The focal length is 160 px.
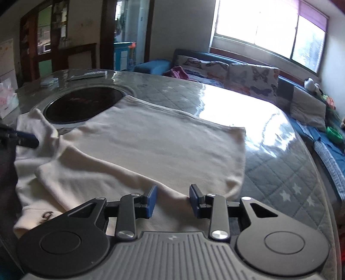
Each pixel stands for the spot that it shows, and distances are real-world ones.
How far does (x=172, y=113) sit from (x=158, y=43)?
1.96 metres

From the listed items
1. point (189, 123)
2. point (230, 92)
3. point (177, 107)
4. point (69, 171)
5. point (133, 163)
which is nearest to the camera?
point (69, 171)

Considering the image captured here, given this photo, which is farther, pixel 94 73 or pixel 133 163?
pixel 94 73

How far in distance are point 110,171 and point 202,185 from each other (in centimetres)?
11.4

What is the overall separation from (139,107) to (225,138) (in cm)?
19.4

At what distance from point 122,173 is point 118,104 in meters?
0.22

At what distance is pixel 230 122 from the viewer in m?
0.35

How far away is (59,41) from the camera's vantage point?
168.7 centimetres

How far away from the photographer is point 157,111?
1.091 ft

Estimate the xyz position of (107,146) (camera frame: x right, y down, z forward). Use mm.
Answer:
(-99, -3, 231)

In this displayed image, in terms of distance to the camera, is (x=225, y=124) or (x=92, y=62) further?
(x=92, y=62)

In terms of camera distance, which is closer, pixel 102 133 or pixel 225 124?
pixel 102 133

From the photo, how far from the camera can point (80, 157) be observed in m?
0.18

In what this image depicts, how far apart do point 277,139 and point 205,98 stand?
24.1 centimetres

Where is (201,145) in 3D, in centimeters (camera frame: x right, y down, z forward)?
(4.7, -0.5, 25.7)

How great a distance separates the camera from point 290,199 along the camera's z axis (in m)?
0.19

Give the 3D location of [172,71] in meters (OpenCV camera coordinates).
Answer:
(0.004, -0.758, 1.456)

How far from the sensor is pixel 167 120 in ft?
1.01

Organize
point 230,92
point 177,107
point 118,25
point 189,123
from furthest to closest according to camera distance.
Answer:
point 118,25 > point 230,92 > point 177,107 > point 189,123

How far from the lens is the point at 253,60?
5.988 feet

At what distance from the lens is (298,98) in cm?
145.8

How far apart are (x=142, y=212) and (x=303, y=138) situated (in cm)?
166.9

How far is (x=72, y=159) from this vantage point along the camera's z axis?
0.599 ft
